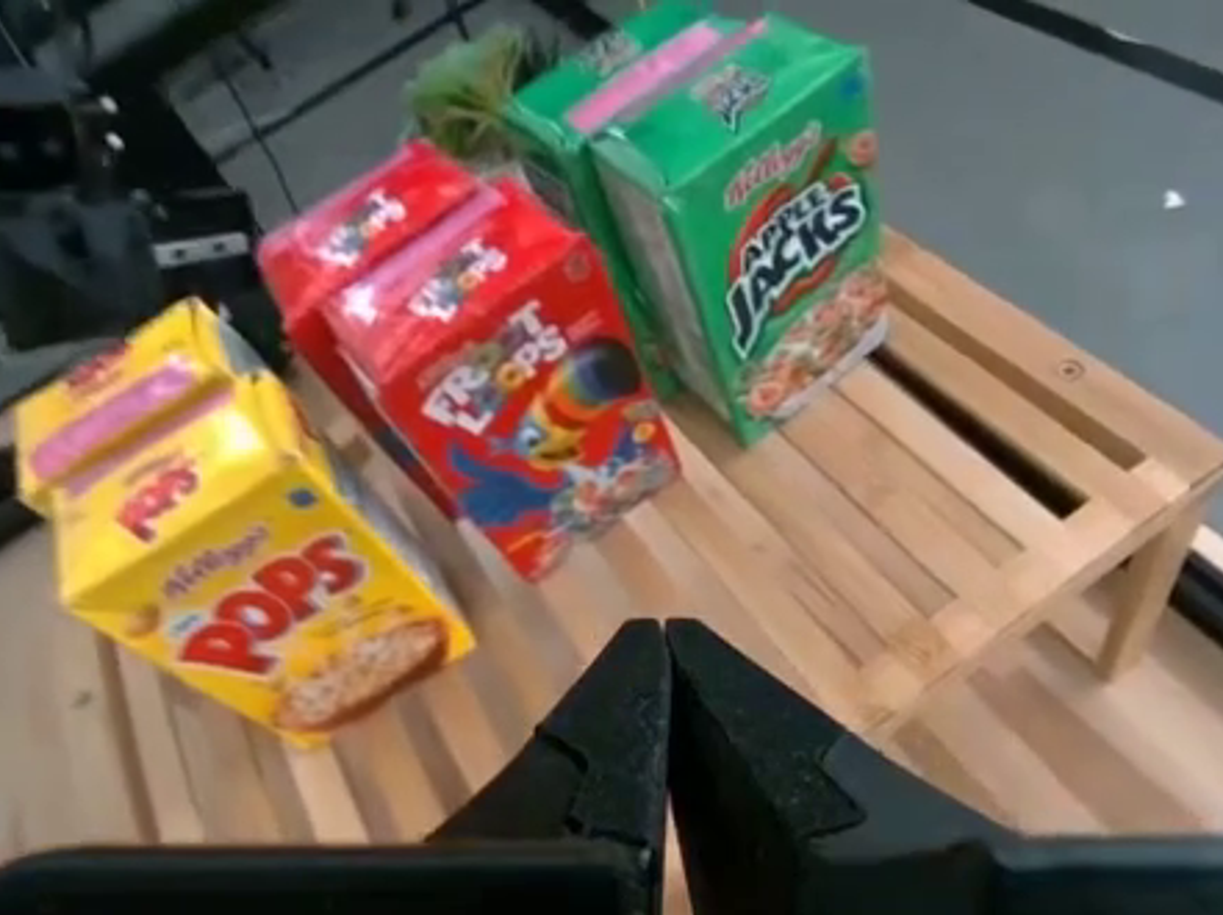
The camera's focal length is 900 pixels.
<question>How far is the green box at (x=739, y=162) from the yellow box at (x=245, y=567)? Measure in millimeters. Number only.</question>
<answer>178</answer>
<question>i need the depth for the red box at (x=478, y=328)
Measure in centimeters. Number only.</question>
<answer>24.8</answer>
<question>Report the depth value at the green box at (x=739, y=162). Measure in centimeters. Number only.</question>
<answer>25.0</answer>
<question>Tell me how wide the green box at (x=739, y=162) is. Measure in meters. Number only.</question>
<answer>0.078</answer>
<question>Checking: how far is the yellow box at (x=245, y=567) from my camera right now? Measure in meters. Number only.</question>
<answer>0.250</answer>
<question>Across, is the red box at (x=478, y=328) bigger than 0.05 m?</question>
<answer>Yes</answer>
